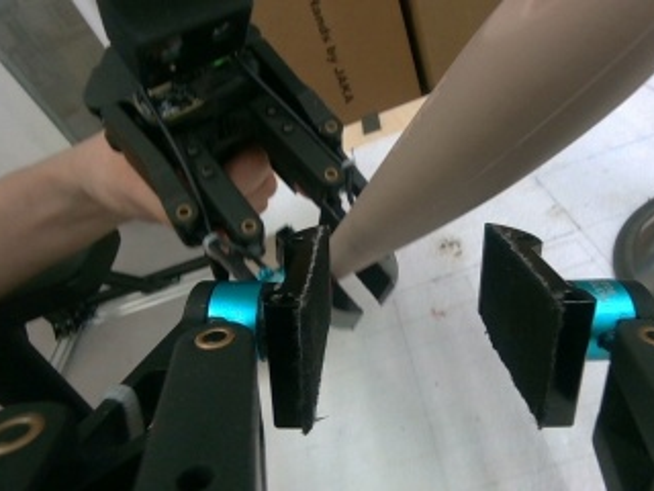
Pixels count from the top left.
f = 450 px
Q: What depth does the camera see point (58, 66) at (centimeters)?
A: 245.3
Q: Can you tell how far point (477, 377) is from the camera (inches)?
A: 8.8
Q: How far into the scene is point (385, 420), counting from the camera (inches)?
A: 8.9
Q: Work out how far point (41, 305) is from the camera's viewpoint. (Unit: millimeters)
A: 353
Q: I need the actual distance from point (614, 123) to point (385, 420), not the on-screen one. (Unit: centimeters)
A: 28.5
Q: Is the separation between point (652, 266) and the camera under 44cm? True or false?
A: true
